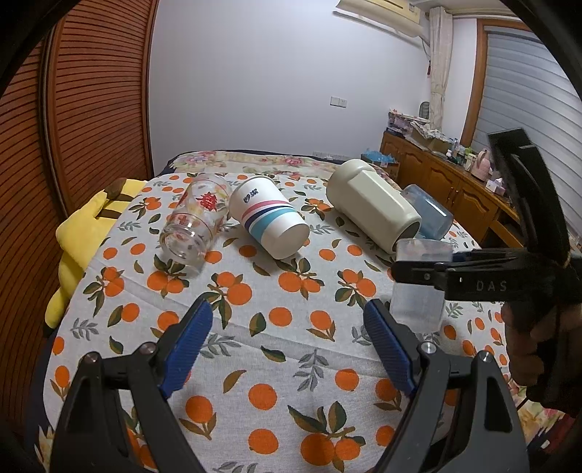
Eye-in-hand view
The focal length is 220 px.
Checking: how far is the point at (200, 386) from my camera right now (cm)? Roughly 12.8 cm from the viewpoint.
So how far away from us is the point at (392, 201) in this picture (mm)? Somewhere near 261 mm.
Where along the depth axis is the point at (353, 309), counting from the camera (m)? The depth is 0.208 m.
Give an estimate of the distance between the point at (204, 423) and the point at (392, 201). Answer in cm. Just about 30.1 cm.
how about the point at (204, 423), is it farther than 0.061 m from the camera yes
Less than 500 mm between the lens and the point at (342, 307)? yes
